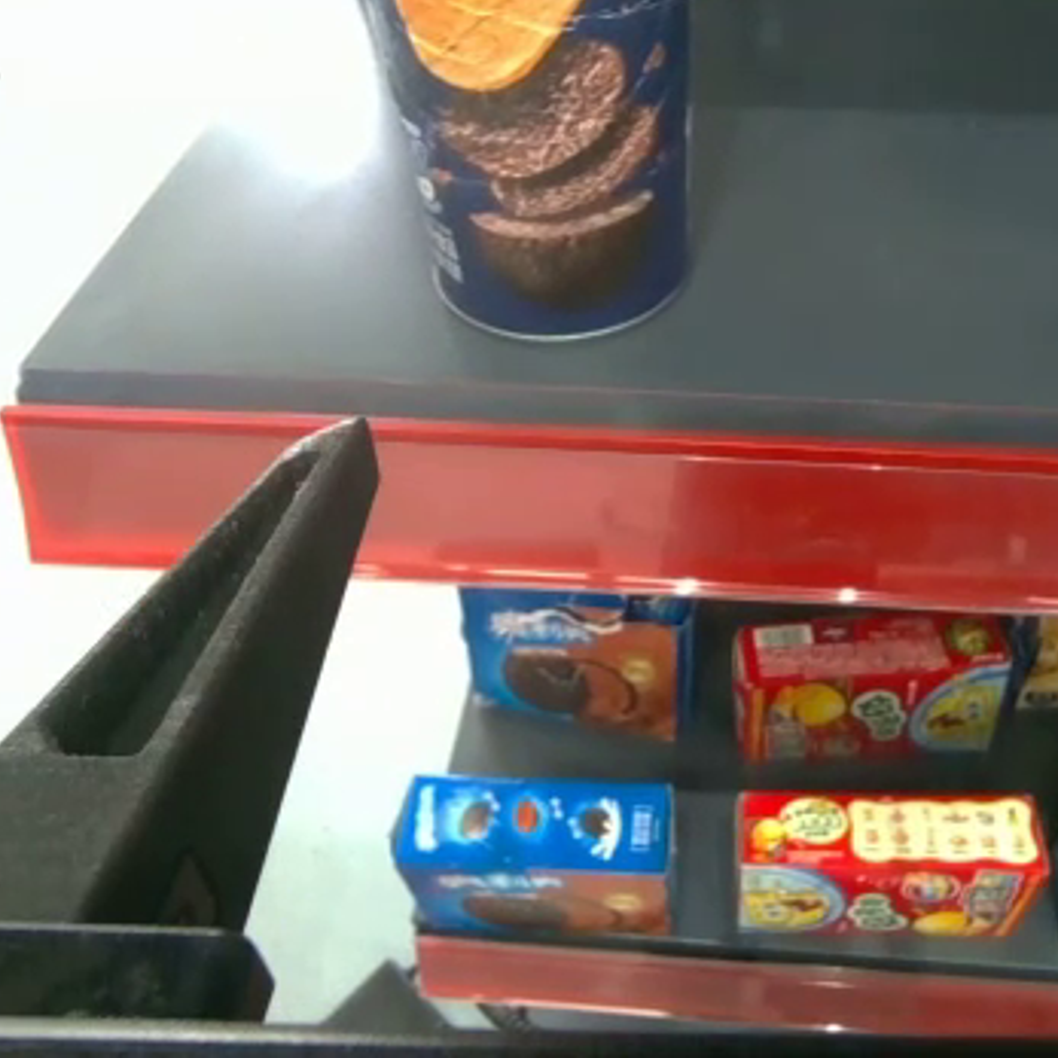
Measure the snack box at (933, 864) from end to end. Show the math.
True size: about 14.5 cm
Edges: (741, 861), (1046, 866)
Size in the image = sqrt((1046 - 741)^2 + (866 - 861)^2) = 305 px
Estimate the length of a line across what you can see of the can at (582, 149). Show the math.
True size: about 6.0 cm
Edges: (413, 149), (684, 149)
Size in the image = 684 - 413 = 271 px
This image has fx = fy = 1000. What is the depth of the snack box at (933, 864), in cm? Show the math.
Depth = focal length * true size / size in the image = 1000 * 14.5 / 305 = 47.5 cm
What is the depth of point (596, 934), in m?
0.52
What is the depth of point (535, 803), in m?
0.49
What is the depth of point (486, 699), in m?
0.62
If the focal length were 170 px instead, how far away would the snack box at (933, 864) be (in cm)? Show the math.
Depth = focal length * true size / size in the image = 170 * 14.5 / 305 = 8.1 cm
